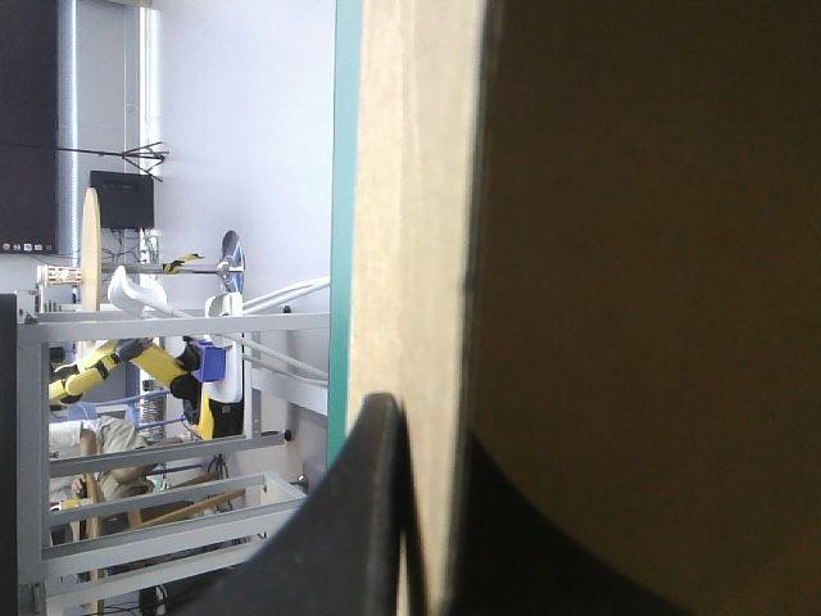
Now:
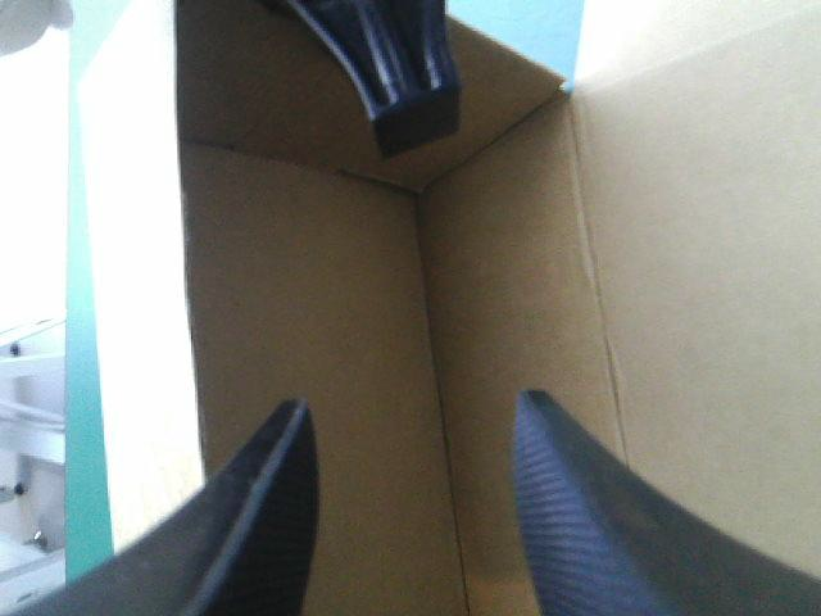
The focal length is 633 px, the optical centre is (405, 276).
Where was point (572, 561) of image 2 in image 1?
on the gripper
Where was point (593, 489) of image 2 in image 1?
on the gripper
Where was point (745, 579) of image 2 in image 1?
on the gripper
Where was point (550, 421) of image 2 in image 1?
on the gripper
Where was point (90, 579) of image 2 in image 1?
on the gripper
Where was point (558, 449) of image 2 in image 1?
on the gripper
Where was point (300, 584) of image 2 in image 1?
on the gripper
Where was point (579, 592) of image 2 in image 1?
on the gripper
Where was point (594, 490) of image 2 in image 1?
on the gripper
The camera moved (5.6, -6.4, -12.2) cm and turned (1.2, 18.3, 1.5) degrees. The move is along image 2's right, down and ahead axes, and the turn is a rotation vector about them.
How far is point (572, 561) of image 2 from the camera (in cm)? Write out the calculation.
Same point in image 1: it moves with the camera, so can't triangulate
Depth by eye ≈ 8.3 cm
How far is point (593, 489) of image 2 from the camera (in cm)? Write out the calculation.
Same point in image 1: it moves with the camera, so can't triangulate
Depth by eye ≈ 8.2 cm
